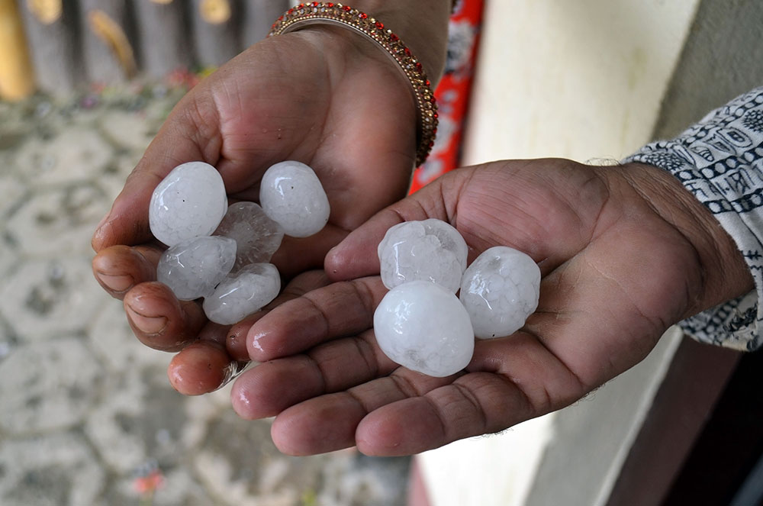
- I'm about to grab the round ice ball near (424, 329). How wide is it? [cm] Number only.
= 3.7
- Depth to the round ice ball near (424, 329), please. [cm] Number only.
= 36.7
